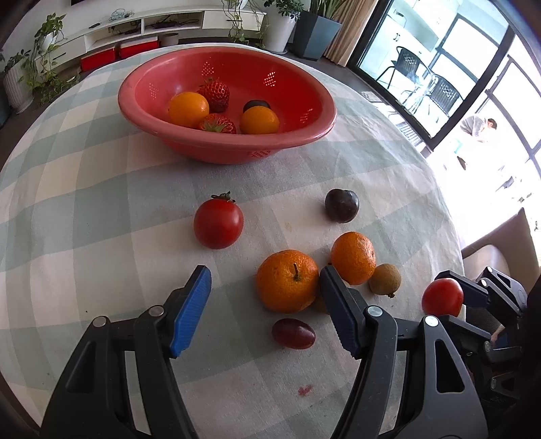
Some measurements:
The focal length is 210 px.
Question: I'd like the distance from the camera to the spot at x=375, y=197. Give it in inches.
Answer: 8.0 inches

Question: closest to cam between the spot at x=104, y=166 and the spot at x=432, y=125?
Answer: The spot at x=104, y=166

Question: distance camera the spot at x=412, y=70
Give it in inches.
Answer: 57.3 inches

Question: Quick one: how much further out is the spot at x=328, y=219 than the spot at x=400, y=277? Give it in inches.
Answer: 1.4 inches

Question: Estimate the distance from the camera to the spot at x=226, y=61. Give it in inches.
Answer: 8.0 inches

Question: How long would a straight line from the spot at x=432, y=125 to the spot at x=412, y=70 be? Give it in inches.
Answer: 27.2 inches

